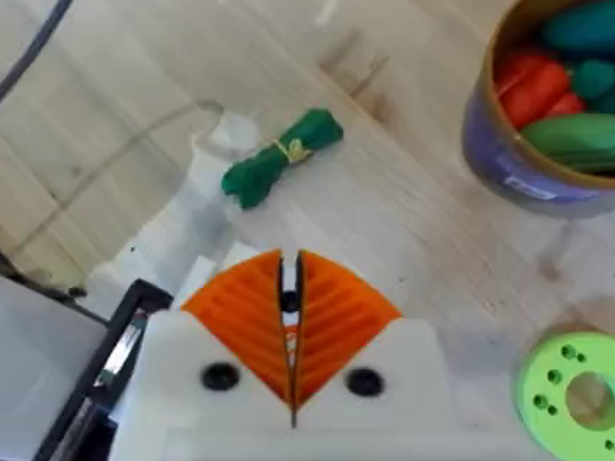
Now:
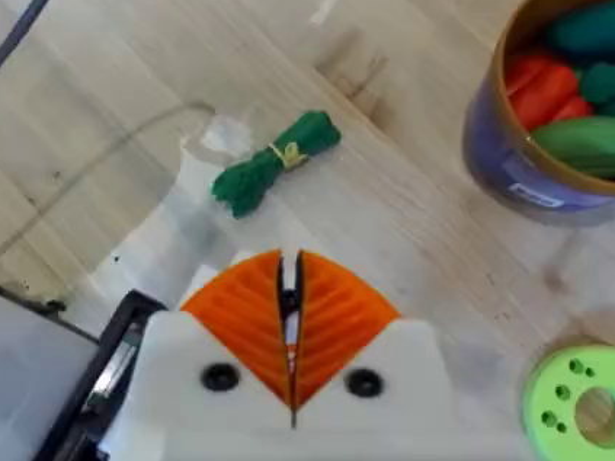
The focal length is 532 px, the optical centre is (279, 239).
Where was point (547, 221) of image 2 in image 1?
[543, 212]
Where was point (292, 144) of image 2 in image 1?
[296, 141]
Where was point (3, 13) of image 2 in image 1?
[26, 19]
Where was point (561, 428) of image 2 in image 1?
[552, 410]
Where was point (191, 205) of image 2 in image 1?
[201, 198]
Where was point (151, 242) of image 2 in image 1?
[165, 234]
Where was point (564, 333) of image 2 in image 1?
[558, 320]
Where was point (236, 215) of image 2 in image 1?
[244, 208]
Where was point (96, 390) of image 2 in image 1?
[106, 368]
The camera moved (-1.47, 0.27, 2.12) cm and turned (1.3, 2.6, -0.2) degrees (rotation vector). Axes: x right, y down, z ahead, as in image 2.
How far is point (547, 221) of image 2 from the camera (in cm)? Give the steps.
Match in image 1: (543, 212)
Lens distortion: small
Without the rotation = (543, 212) rotated by (-1.3, -2.6, 0.2) degrees = (513, 225)
Shift in x = 513 - 547 = -34 px
Pixels from centre = 513 - 279 = 234 px
Depth = (focal length * move right - pixels from centre * move ahead) / shift = (532 * (-1.47) - 234 * 2.12) / (-34) = (-782.04 - 496.08) / (-34) = -1278.12 / (-34) = 37.6 cm
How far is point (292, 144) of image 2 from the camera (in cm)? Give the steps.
Match in image 1: (296, 141)
Lens distortion: small
Without the rotation = (296, 141) rotated by (-1.3, -2.6, 0.2) degrees = (272, 153)
Shift in x = 272 - 292 = -20 px
Pixels from centre = 272 - 279 = -7 px
Depth = (focal length * move right - pixels from centre * move ahead) / shift = (532 * (-1.47) - (-7) * 2.12) / (-20) = (-782.04 - (-14.84)) / (-20) = -767.2 / (-20) = 38.4 cm
